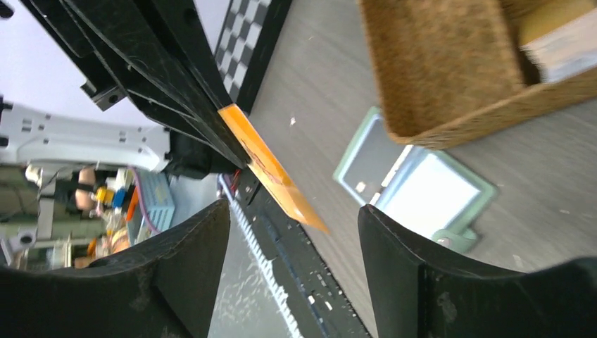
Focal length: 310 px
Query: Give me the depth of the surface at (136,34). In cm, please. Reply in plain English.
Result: Around 13.2 cm.
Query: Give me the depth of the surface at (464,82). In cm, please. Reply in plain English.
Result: Around 27.9 cm.
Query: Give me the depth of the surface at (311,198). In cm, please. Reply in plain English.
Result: Around 43.6 cm.
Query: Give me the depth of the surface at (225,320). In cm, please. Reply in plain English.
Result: Around 60.8 cm.
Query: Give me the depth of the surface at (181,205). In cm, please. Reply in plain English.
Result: Around 84.3 cm.
